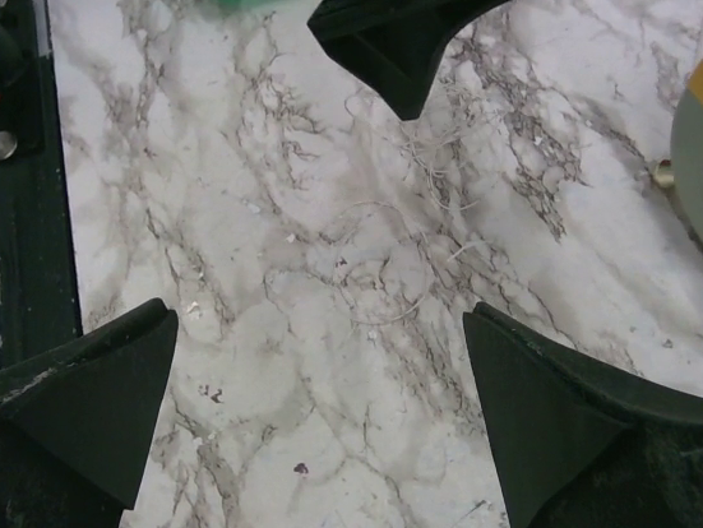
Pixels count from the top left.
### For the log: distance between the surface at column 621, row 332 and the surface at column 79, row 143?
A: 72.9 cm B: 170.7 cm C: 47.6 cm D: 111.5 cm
C

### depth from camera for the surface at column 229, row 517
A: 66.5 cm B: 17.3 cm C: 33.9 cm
C

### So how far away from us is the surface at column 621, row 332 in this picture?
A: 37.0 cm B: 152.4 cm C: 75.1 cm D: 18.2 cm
A

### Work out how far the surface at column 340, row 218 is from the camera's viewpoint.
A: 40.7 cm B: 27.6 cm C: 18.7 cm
A

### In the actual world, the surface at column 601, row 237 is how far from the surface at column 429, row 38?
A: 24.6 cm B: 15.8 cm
A

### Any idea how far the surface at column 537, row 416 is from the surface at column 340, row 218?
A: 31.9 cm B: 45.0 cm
A

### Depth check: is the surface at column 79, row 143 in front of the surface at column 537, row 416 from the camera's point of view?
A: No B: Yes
A

